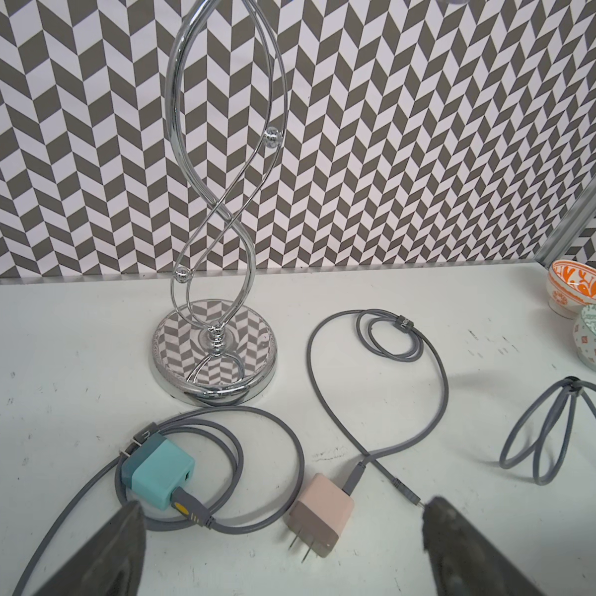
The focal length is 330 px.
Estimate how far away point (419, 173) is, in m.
0.50
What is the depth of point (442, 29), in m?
0.39
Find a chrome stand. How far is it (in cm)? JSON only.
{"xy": [214, 340], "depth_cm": 39.0}
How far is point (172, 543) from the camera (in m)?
0.27
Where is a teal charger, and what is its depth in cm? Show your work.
Position in the image: (158, 466)
Edge pixels: (133, 452), (178, 487)
Apparent size = sqrt((178 - 133)^2 + (487 - 452)^2) = 57 px
True size: about 4.9 cm
Depth = focal length * true size / apparent size = 330 * 4.9 / 57 = 28.4 cm
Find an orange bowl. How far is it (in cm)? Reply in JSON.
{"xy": [592, 282], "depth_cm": 56.7}
